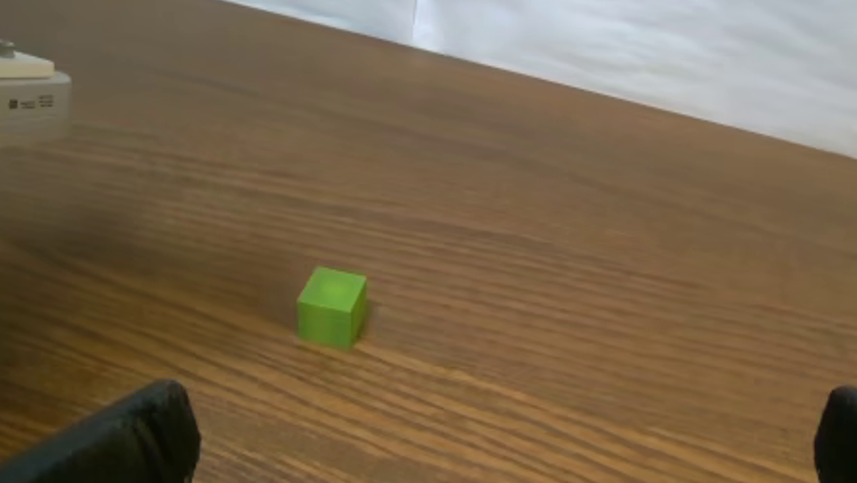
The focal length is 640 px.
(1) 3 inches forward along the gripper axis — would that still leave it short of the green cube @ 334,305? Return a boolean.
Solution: True
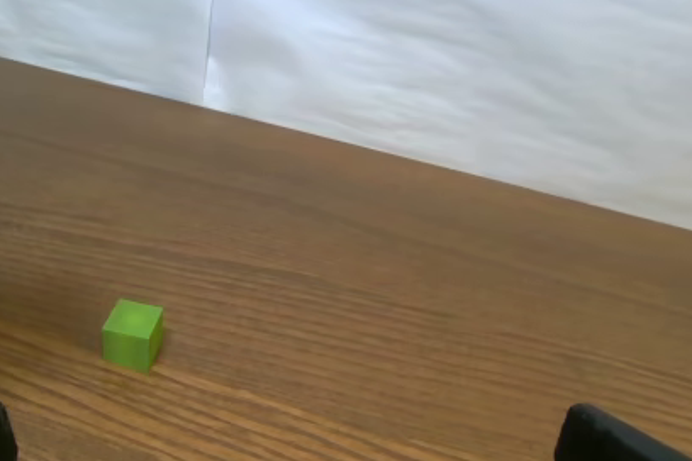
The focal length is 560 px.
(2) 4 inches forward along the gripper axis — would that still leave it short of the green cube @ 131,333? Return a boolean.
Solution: True
